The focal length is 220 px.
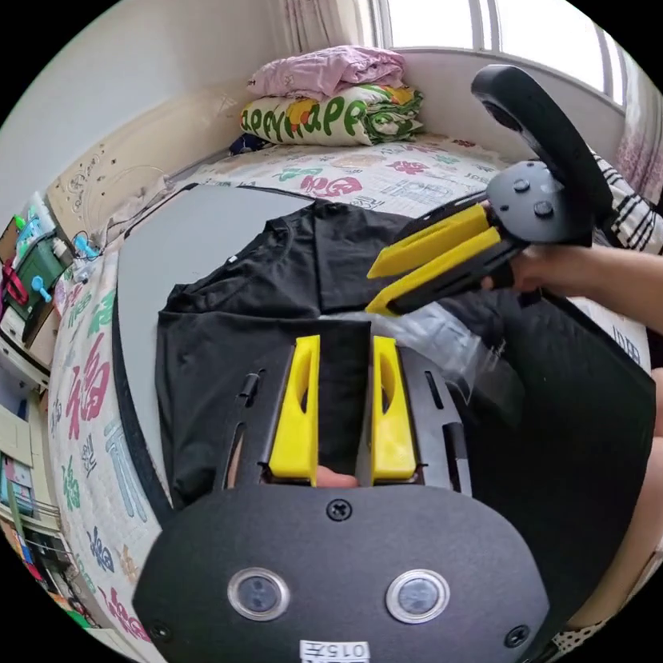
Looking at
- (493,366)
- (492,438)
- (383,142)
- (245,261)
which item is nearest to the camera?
(492,438)

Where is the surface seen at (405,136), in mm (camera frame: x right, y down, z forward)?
(467, -1302, 1108)

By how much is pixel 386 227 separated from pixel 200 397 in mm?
443

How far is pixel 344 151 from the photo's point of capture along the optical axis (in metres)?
0.991

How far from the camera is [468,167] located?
74.8 centimetres

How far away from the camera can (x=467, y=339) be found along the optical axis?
26.8 centimetres

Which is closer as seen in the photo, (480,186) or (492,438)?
(492,438)

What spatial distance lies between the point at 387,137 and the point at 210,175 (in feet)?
3.817

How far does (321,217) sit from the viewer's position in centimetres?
47.4

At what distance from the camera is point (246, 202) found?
25.88 inches

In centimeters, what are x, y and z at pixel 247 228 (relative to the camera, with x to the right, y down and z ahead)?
(-22.3, -27.0, 53.6)

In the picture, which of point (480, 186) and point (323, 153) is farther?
point (323, 153)

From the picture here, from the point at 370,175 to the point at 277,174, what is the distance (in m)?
0.436

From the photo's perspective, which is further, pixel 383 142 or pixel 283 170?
pixel 383 142

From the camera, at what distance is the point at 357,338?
29.4 cm

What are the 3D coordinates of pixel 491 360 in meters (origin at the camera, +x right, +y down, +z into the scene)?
(0.208, 0.037, 0.246)

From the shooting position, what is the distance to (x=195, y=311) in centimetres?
38.0

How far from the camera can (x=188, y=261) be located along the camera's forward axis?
512 millimetres

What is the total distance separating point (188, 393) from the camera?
0.290 metres

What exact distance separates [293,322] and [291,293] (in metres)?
0.061

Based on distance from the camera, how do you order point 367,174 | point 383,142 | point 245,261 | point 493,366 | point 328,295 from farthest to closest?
point 383,142 > point 367,174 > point 245,261 > point 328,295 > point 493,366

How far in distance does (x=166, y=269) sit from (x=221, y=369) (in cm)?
43.3

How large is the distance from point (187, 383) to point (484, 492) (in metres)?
0.414
